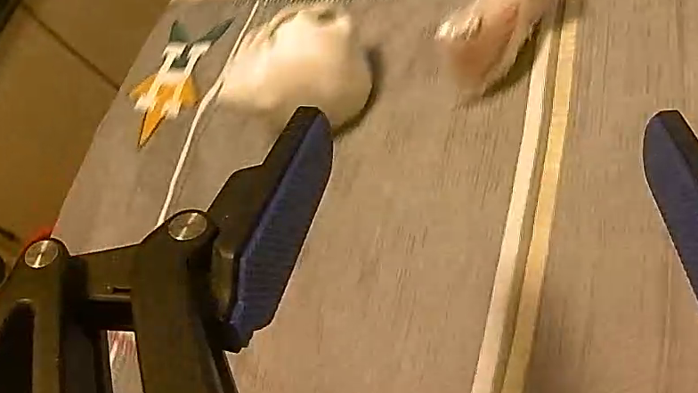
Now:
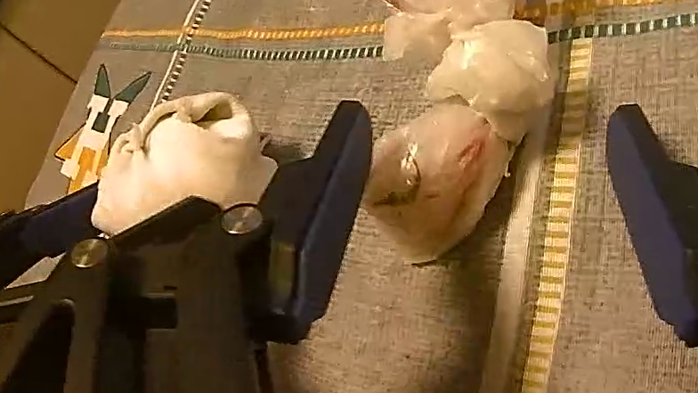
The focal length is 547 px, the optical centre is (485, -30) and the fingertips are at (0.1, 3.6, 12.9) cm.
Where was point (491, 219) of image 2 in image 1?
[520, 65]
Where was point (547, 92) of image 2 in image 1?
out of view
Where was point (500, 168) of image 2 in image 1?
[528, 31]
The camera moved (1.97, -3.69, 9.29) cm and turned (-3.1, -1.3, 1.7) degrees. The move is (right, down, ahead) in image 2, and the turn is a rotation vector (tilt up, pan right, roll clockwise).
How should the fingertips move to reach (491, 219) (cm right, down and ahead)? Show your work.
In image 1: (520, 65)
Lens distortion: too large to triangulate
Depth by eye: about 13.3 cm
Right of the camera: about 0.1 cm
Down from the camera: about 6.5 cm
Offset = (right, down, depth) - fingertips = (0.1, 6.5, 13.3) - (0.1, 3.6, 12.9) = (0.0, 2.9, 0.4) cm
Would closing now pinch that exact spot? no
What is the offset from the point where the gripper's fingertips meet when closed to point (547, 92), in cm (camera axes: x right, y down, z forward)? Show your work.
In image 1: out of view, so can't triangulate
Depth by eye: about 12.6 cm
Right of the camera = (x - centre x) * depth / focal length = (547 - 485) * 12.6 / 547 = 1.4 cm
Down from the camera = (y - centre y) * depth / focal length = (92 - (-30)) * 12.6 / 547 = 2.8 cm
Offset = (right, down, depth) - fingertips = (1.4, 2.8, 12.6) - (0.1, 3.6, 12.9) = (1.3, -0.8, -0.3) cm
Would closing now pinch that exact spot? yes
